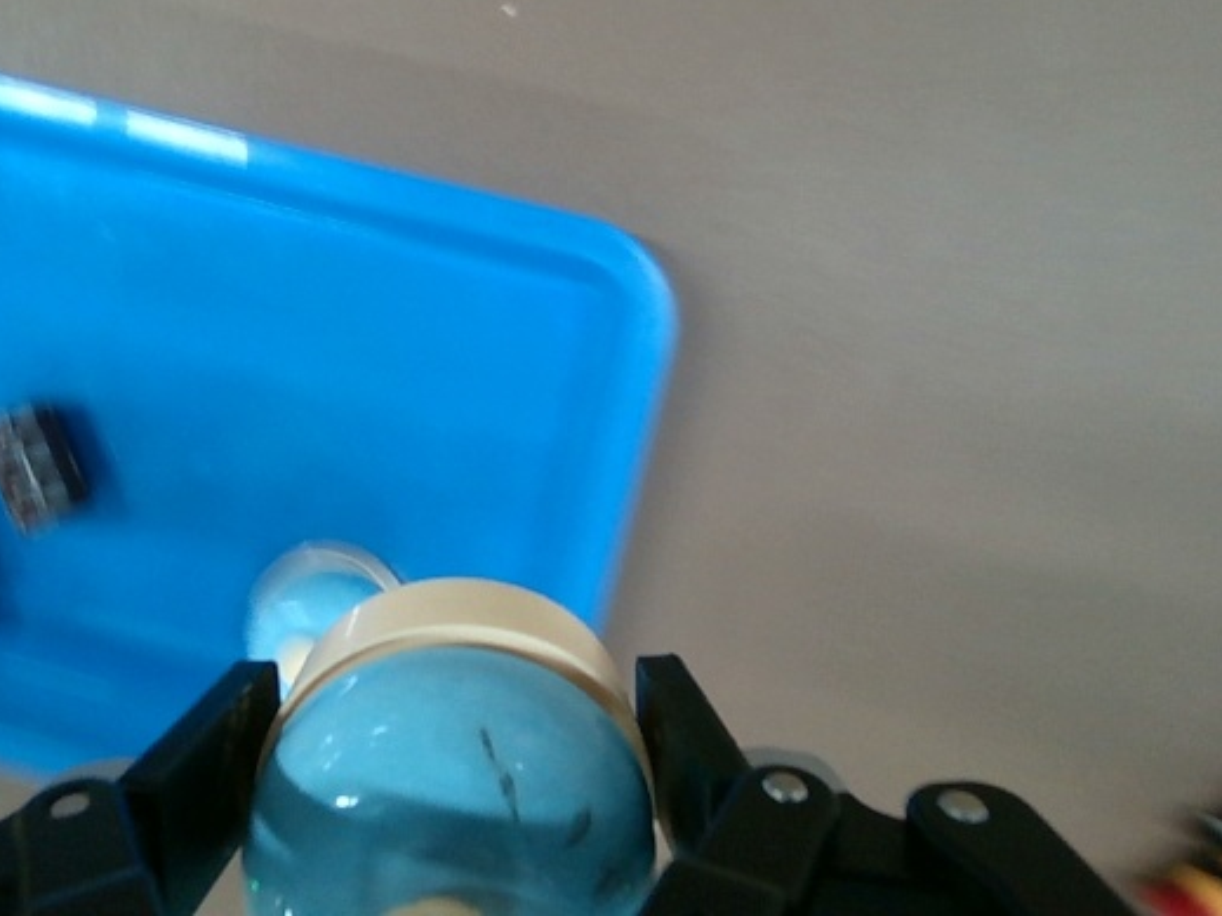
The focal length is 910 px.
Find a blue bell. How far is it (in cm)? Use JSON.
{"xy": [455, 778], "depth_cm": 11.4}
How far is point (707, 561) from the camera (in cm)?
35.8
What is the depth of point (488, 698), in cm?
12.1
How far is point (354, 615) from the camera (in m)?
0.14
